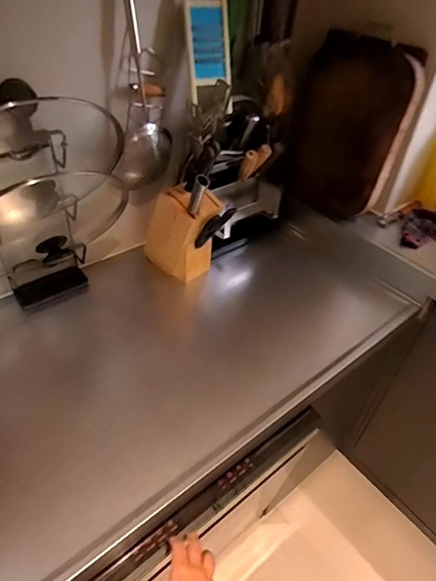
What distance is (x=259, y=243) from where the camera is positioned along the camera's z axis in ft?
3.78

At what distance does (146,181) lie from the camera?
95.1 centimetres

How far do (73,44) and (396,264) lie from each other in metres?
0.96

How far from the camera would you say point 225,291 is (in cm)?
106.1

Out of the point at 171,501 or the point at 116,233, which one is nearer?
the point at 171,501

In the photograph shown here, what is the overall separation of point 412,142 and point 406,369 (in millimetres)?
688

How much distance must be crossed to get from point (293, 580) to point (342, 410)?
57.5cm

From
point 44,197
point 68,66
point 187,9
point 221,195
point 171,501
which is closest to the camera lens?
point 171,501

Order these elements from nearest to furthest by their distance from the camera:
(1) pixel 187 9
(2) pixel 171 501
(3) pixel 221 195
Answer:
(2) pixel 171 501, (1) pixel 187 9, (3) pixel 221 195

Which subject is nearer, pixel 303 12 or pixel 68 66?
pixel 68 66

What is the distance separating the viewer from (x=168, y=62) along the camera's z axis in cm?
87.5

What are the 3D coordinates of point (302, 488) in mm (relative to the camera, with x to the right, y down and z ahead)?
(311, 734, 1471)

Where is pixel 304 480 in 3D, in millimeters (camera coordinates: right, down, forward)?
(322, 710, 1486)

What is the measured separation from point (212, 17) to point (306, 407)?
0.82 metres

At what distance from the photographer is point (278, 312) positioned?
3.543ft

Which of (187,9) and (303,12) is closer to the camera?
(187,9)

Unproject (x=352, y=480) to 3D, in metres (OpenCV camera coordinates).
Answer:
(0.497, 0.701, 1.468)

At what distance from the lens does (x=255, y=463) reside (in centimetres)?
73.3

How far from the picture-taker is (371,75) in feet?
3.16

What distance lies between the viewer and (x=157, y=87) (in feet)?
2.77

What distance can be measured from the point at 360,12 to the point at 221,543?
1639 millimetres

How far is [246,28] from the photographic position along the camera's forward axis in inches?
36.41

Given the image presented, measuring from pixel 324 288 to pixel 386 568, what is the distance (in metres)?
1.06
